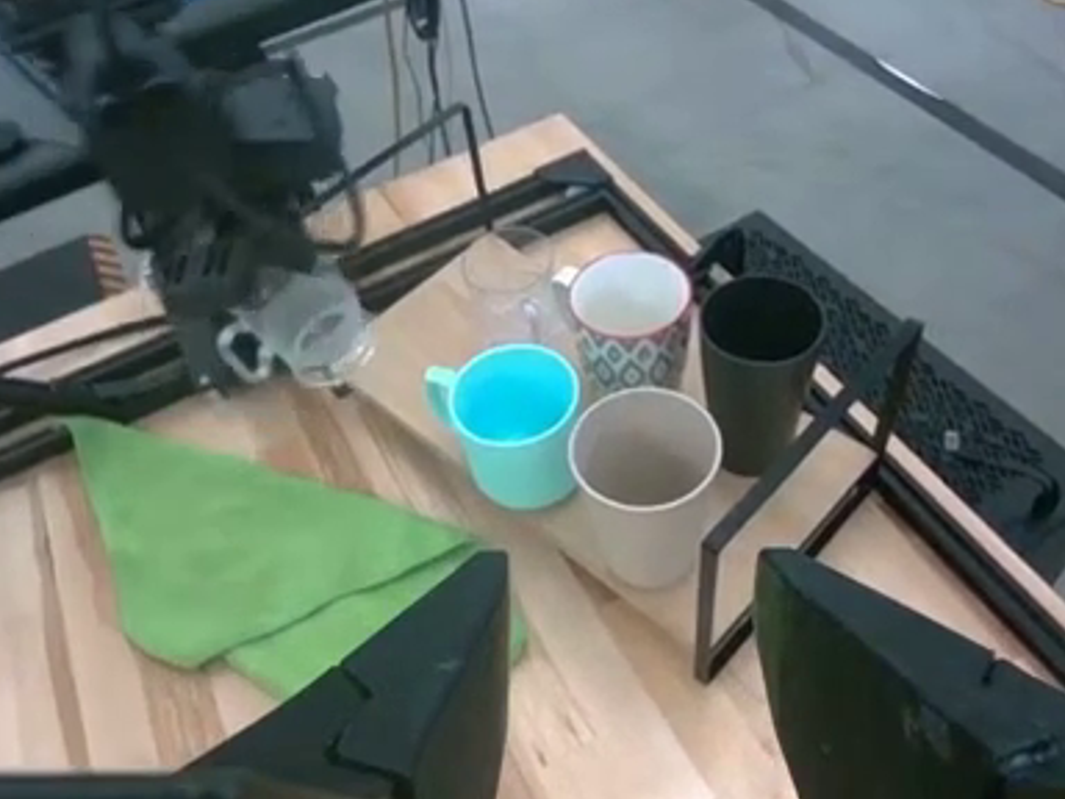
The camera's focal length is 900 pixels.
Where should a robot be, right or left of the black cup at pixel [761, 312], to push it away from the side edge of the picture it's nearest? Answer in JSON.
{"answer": "right"}
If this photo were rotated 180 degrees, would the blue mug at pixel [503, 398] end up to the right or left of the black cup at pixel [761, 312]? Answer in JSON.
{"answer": "right"}
